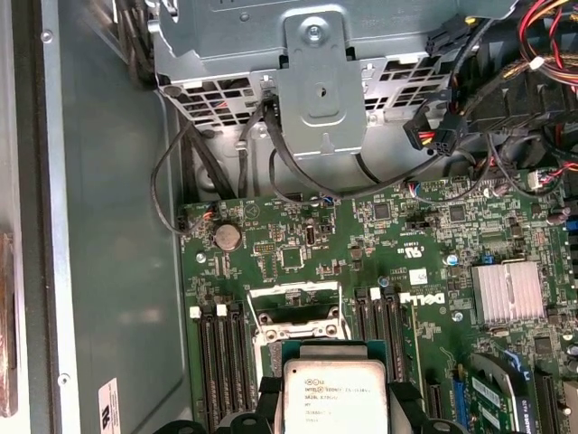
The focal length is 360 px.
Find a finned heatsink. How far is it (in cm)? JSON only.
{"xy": [509, 292], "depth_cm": 26.3}
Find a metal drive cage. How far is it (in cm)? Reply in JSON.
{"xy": [312, 62], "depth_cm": 20.6}
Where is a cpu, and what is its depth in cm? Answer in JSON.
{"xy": [333, 396], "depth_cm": 14.6}
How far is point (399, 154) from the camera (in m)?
0.295
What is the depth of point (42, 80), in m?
0.145
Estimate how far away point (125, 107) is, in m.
0.222
